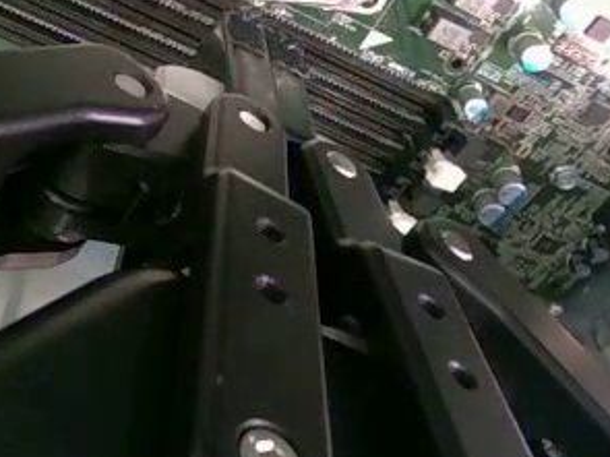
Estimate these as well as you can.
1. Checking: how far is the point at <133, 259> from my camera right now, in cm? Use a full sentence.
Relative to the camera, the point at <133, 259> sits at a depth of 10.8 cm.
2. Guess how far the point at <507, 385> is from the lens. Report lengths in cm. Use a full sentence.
Looking through the camera, the point at <507, 385> is about 10.8 cm away.
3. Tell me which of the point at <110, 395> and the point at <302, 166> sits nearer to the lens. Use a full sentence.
Of the point at <110, 395> and the point at <302, 166>, the shallower in depth is the point at <110, 395>.
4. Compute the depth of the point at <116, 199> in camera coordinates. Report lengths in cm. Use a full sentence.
In camera coordinates, the point at <116, 199> has a depth of 10.7 cm.
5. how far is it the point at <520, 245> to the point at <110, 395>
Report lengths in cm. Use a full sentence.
A straight line from the point at <520, 245> to the point at <110, 395> would be 21.3 cm long.
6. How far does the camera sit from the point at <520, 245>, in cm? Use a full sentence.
In camera coordinates, the point at <520, 245> has a depth of 26.8 cm.
